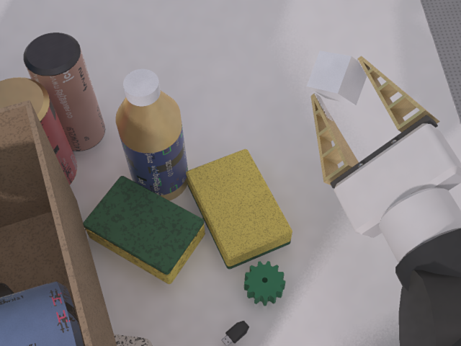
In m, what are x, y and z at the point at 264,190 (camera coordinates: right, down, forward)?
(0.034, 0.018, 0.616)

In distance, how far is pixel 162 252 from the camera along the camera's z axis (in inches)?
22.76

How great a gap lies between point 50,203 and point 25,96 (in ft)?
0.513

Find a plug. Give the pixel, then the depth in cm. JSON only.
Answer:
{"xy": [235, 333], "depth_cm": 56.3}

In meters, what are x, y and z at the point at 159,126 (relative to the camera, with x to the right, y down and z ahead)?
(-0.062, -0.041, 0.542)

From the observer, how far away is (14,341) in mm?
445

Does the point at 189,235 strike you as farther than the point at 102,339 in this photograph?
Yes

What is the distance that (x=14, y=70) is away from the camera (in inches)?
28.94

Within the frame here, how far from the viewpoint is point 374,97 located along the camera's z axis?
708 millimetres

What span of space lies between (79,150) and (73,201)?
87 mm

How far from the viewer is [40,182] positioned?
58.5 cm

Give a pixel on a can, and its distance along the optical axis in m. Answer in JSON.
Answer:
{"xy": [67, 87], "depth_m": 0.582}

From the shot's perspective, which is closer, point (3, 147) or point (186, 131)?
point (3, 147)

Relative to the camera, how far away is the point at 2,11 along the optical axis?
78.5 cm

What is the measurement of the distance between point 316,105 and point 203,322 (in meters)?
0.226

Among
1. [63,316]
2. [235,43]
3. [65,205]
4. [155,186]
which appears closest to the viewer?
[63,316]

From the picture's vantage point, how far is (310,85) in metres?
0.563

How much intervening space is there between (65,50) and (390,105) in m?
0.297

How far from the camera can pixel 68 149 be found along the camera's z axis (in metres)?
0.625
